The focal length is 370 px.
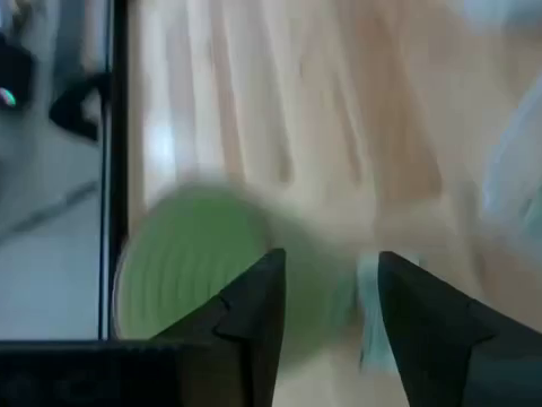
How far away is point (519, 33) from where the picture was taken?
0.192 metres

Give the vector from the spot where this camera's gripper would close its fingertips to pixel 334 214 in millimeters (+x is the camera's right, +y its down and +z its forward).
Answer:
(22, -13, 129)

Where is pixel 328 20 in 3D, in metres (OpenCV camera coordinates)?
(0.045, -0.141, 0.281)

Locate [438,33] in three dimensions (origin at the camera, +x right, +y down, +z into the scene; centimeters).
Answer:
(10.6, -10.8, 22.2)

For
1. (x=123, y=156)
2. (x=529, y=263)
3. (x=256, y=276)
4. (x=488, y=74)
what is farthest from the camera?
(x=123, y=156)

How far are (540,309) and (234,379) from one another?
17.0cm

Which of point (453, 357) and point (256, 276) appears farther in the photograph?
point (256, 276)

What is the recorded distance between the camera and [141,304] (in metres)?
0.168

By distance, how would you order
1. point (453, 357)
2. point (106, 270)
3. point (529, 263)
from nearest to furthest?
point (453, 357), point (529, 263), point (106, 270)

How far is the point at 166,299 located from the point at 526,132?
0.175 metres

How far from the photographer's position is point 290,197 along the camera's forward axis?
10.38 inches

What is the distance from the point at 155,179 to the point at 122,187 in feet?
0.147

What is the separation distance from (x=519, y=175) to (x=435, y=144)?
64 mm

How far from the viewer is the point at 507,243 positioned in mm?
174

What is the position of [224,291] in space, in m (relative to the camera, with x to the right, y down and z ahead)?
(-0.010, 0.018, 0.078)

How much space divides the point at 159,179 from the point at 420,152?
24.8cm

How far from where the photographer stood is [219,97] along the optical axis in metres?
0.339

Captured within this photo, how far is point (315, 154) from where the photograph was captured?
258 mm

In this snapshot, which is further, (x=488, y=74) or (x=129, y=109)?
(x=129, y=109)

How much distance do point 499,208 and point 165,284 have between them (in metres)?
0.144

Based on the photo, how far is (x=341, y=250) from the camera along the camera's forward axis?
22.8 cm

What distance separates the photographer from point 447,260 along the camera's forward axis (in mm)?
189

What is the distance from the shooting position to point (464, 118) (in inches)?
7.90

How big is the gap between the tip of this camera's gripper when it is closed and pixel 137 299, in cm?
10.3

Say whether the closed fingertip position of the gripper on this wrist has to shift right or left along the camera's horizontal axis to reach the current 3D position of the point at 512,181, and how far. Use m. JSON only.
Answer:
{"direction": "right", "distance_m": 0.081}

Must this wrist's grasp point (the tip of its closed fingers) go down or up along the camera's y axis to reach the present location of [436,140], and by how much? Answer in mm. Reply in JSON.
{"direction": "up", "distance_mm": 57}

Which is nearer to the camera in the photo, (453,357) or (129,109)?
(453,357)
